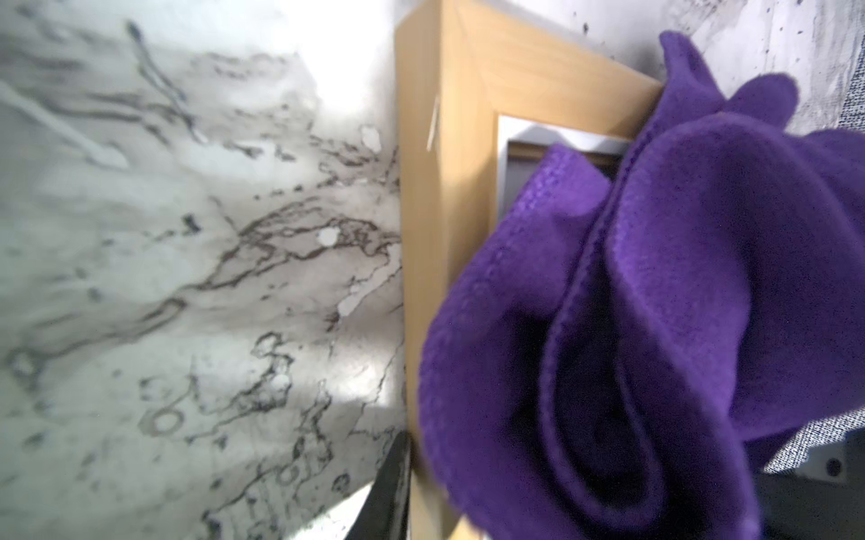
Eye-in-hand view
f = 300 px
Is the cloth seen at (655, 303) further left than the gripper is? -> no
